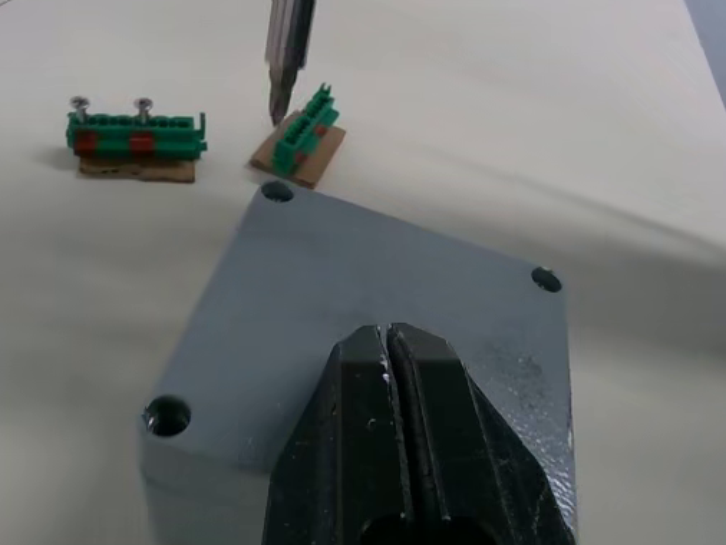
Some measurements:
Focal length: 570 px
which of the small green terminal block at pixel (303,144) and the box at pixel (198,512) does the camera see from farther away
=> The small green terminal block.
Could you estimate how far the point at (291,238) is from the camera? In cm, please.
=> 12.4 cm.
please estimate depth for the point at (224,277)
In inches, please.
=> 4.4 in.
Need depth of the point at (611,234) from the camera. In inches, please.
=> 9.6 in.
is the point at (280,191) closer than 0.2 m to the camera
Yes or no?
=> Yes.
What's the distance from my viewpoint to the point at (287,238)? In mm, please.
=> 123 mm.
